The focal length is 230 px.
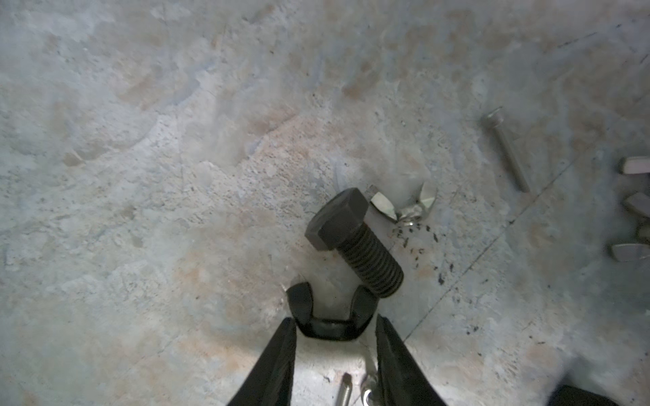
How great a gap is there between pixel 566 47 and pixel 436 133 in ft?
0.209

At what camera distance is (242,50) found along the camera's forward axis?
100 mm

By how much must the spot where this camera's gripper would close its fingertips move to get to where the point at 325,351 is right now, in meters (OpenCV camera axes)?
(-0.001, 0.014, 0.010)

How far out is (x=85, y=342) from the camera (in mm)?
107

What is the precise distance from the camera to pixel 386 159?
0.327 ft

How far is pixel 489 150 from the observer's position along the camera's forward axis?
98 millimetres

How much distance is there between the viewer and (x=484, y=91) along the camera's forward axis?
9.8cm

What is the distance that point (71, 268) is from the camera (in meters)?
0.105

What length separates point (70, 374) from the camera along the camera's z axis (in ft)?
0.352

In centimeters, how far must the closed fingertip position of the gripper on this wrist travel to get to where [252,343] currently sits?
3.8

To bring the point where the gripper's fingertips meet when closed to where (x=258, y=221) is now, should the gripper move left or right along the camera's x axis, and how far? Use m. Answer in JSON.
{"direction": "left", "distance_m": 0.031}

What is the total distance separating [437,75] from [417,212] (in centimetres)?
5.5

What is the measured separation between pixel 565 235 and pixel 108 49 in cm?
21.5

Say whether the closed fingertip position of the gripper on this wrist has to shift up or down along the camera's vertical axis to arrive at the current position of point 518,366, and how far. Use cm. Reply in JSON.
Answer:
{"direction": "down", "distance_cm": 1.8}

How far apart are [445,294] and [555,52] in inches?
4.21

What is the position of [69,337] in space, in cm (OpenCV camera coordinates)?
(-12.1, 5.9, 10.7)

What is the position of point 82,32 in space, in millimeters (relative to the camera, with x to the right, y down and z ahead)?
(-109, -70, 101)

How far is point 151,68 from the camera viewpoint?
10.1 centimetres

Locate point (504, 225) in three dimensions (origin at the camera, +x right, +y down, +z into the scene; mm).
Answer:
(77, 10, 99)

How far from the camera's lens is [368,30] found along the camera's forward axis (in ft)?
0.321
